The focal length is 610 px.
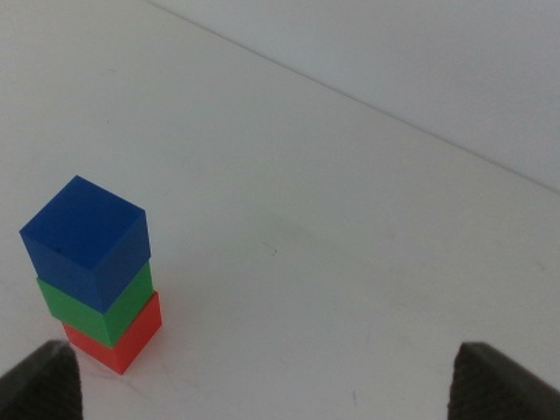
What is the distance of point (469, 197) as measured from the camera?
23.17 inches

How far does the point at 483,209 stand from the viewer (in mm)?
581

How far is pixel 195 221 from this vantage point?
0.533 metres

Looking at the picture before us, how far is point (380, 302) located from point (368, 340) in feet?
0.122

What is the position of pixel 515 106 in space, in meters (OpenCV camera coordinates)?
(0.207, -0.091, 0.567)

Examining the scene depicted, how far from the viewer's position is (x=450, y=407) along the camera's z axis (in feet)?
0.394

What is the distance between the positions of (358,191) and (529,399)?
485 mm

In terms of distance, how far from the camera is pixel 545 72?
1.744ft

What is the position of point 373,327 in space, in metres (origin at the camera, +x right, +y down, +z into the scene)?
(0.074, 0.093, 0.492)

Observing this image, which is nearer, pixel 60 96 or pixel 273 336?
pixel 273 336

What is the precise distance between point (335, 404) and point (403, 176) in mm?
239

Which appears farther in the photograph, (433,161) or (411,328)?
(433,161)

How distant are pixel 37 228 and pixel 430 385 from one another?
0.306 m

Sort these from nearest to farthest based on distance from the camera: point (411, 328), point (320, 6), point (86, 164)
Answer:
1. point (411, 328)
2. point (86, 164)
3. point (320, 6)

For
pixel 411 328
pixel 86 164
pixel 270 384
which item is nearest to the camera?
pixel 270 384

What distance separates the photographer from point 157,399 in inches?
17.07

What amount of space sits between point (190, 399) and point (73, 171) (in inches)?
9.51

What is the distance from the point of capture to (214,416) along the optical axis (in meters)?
0.431

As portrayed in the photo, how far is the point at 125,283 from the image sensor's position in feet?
1.230

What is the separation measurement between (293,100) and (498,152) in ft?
0.672

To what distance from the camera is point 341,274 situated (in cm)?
51.9

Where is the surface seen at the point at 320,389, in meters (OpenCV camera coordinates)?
(0.030, 0.133, 0.454)
